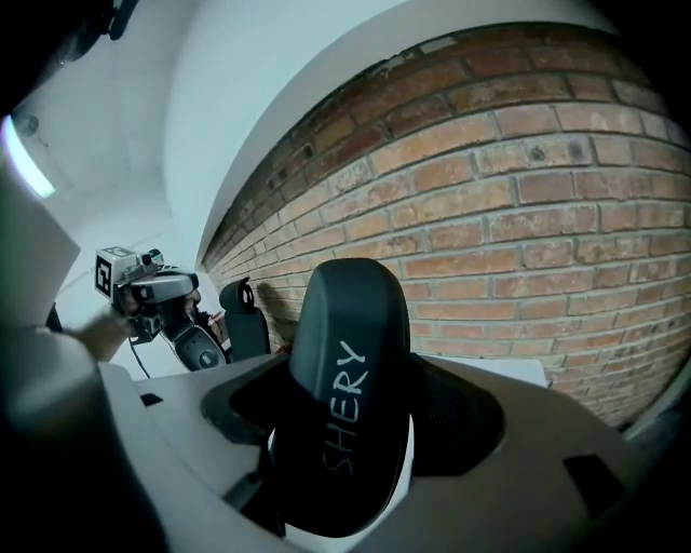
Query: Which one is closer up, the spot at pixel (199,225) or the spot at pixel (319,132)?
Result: the spot at pixel (319,132)
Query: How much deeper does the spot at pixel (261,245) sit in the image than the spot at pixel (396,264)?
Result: 30.8cm
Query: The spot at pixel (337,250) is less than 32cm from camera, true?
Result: no
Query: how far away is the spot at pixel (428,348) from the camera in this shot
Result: 42.6cm
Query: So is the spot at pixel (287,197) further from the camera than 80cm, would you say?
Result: no
